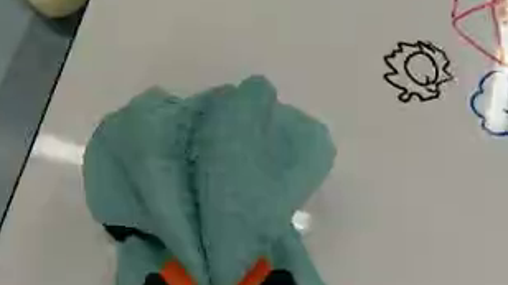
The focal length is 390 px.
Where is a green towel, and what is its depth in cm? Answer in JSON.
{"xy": [206, 172], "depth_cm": 17.1}
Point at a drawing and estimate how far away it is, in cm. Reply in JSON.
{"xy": [416, 65], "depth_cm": 28.7}
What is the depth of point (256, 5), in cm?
29.8
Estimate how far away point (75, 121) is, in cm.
27.7
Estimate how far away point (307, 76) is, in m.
0.284
